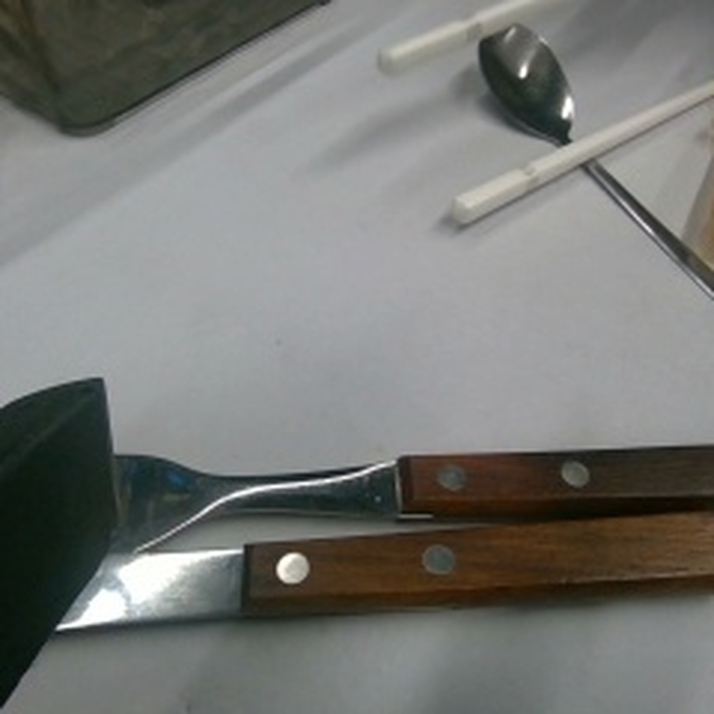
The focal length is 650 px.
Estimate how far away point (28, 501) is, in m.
0.07
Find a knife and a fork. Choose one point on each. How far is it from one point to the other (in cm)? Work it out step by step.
Knife: at (635, 554), depth ≈ 12.6 cm
Fork: at (545, 483), depth ≈ 13.4 cm
Offset in the image plane ≈ 1.9 cm
Depth offset = 13.4 − 12.6 = 0.8 cm
Straight-line distance = √(offset in the image plane² + depth offset²) = √(1.9² + 0.8²) = 2.1 cm
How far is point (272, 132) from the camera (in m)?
0.22
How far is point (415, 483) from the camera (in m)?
0.13
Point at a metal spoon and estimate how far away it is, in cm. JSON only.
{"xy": [525, 75], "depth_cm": 23.2}
